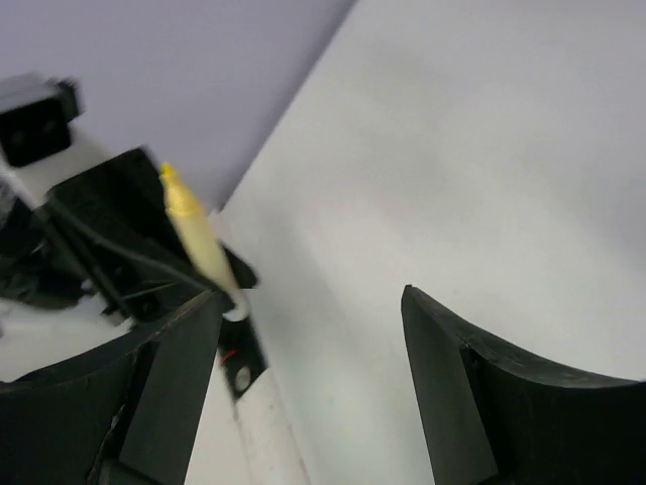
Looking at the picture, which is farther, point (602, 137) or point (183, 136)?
point (183, 136)

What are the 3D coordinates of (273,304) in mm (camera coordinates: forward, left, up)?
(565, 73, -84)

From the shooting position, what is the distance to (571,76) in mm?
337

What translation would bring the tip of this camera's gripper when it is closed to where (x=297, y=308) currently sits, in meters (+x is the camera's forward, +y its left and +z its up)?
(0.373, 0.031, -0.063)

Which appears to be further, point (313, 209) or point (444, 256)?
point (313, 209)

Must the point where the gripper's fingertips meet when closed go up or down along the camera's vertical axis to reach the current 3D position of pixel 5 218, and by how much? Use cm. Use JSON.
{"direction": "up", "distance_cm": 3.7}

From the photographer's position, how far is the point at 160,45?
0.598m

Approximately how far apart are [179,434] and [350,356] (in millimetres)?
337

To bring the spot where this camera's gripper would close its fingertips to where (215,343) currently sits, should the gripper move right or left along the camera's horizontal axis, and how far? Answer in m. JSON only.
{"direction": "left", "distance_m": 0.035}

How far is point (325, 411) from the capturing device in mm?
434

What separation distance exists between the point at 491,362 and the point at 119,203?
231 millimetres

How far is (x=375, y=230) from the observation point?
0.457 m

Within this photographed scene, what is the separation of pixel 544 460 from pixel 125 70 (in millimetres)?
705

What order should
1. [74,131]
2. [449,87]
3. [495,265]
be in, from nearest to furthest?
[74,131]
[495,265]
[449,87]

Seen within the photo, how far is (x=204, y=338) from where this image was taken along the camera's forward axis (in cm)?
13.2

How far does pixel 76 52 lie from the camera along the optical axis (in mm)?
565

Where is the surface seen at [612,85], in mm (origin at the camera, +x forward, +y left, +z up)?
(311, -226, 126)

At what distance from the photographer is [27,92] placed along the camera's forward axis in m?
0.218

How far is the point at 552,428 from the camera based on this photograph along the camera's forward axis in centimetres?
5.4

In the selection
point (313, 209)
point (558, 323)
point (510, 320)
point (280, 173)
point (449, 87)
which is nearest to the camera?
point (558, 323)

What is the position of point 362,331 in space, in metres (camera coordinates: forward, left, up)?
(0.428, -0.041, -0.092)

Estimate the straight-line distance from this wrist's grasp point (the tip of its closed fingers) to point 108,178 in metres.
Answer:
0.170

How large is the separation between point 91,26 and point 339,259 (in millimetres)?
478

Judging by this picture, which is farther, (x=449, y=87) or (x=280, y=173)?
(x=280, y=173)

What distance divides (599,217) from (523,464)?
0.288 m

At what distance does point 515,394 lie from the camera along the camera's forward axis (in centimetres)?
6.3

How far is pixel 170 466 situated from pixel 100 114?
668mm
